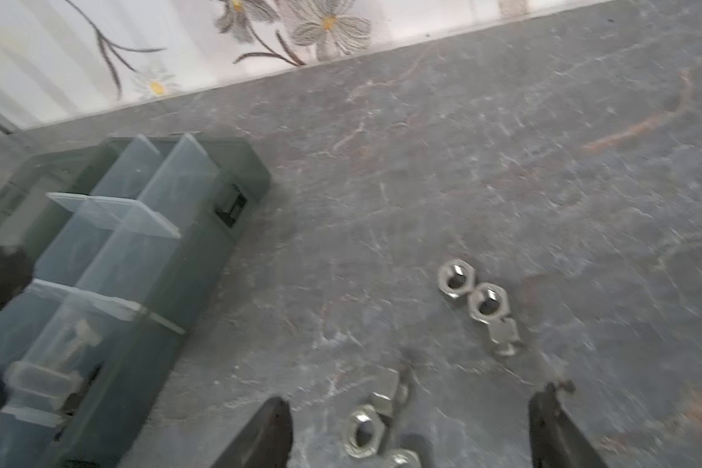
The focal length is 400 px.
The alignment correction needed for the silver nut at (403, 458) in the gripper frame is 1mm right and 135mm down.
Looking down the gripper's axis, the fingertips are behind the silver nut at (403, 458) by 76mm.
